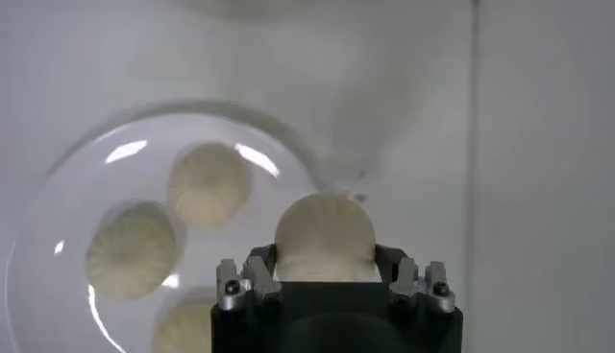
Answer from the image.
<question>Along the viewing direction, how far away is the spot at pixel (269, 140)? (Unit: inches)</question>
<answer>Roughly 14.3 inches</answer>
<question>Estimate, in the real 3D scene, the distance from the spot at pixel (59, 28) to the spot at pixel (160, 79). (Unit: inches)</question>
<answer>Roughly 4.5 inches</answer>
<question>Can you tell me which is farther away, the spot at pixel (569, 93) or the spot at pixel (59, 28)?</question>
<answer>The spot at pixel (569, 93)</answer>
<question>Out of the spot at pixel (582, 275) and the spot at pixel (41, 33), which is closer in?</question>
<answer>The spot at pixel (41, 33)</answer>
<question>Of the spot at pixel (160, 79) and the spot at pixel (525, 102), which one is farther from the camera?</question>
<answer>The spot at pixel (525, 102)</answer>
